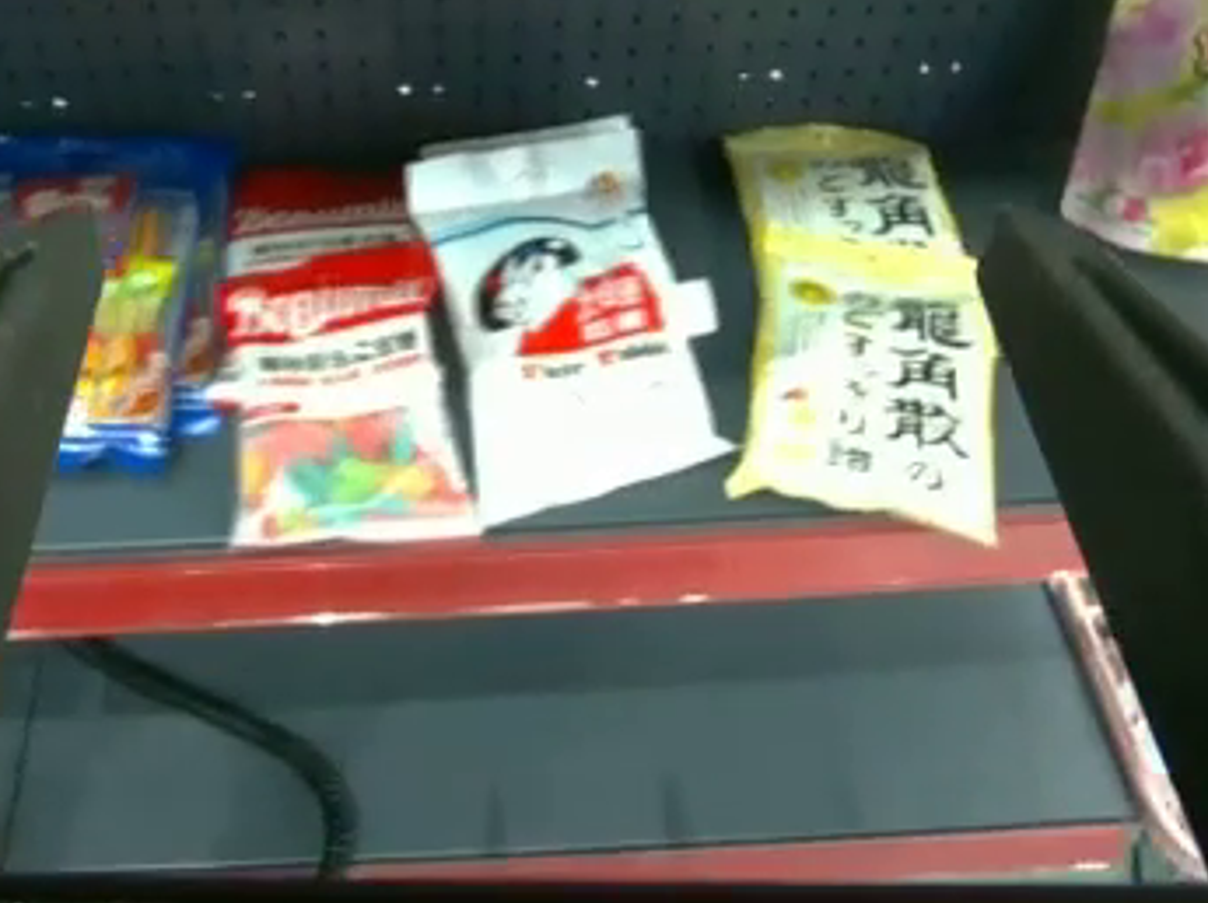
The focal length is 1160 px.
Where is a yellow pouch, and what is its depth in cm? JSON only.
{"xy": [873, 320], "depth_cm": 66.0}
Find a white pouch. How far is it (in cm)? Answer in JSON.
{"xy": [540, 302], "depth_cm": 64.2}
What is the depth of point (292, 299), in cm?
64.3
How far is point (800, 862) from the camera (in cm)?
84.9
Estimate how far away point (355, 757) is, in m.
0.90
